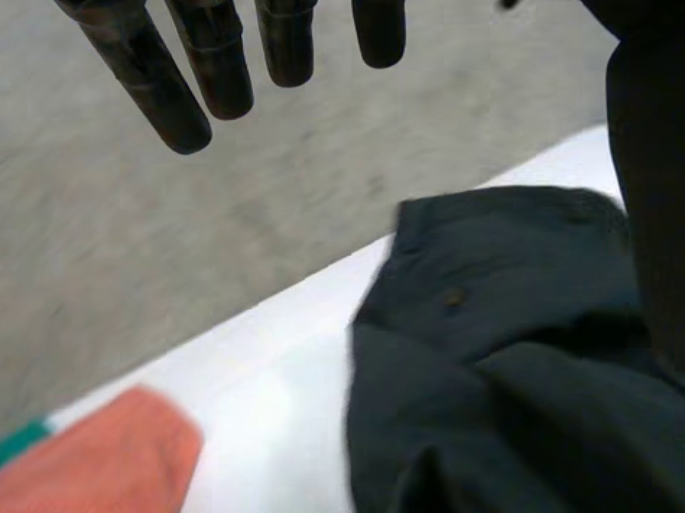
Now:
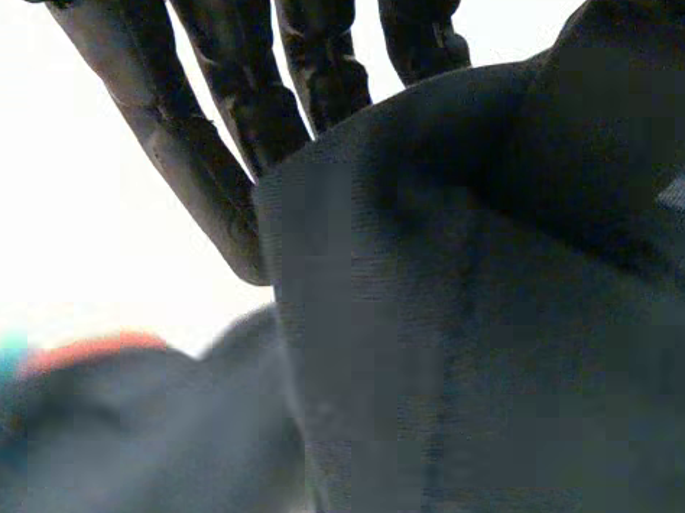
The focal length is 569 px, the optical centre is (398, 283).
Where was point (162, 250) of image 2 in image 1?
[207, 360]
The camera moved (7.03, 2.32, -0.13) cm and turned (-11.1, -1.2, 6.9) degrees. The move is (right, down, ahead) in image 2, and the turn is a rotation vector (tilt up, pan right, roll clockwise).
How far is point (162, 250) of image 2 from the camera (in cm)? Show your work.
In image 1: (207, 360)
Lens distortion: small
Without the rotation = (207, 360) rotated by (11.1, 1.2, -6.9) degrees = (226, 271)
Parallax in x = 226 - 162 = 64 px
Pixels from centre = 226 - 398 = -172 px
Depth = (focal length * move right - pixels from centre * move ahead) / parallax = (569 * 7.03 - (-172) * (-0.13)) / 64 = (4000.07 - 22.36) / 64 = 3977.71 / 64 = 62.2 cm
